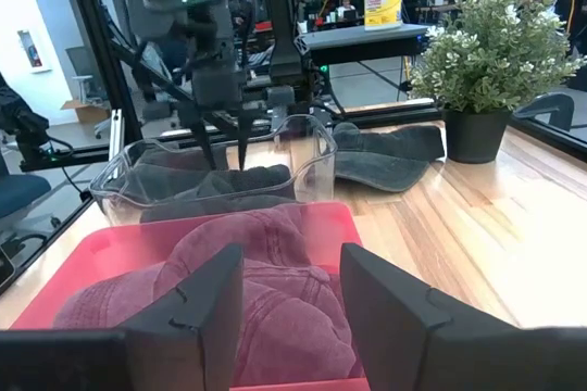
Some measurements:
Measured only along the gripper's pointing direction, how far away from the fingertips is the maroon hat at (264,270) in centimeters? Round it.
11 cm
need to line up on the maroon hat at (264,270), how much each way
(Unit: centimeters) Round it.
1 cm to the left / 7 cm down
